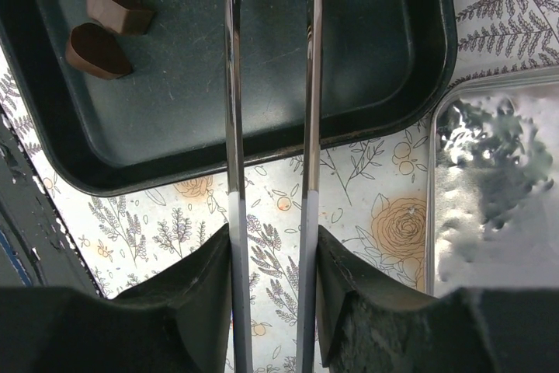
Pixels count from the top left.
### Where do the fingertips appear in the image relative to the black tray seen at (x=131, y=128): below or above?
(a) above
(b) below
b

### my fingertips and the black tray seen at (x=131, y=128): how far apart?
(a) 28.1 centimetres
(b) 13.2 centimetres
b

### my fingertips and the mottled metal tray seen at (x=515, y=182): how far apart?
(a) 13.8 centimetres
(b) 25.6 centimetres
a

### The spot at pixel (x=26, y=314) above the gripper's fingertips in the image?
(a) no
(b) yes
a

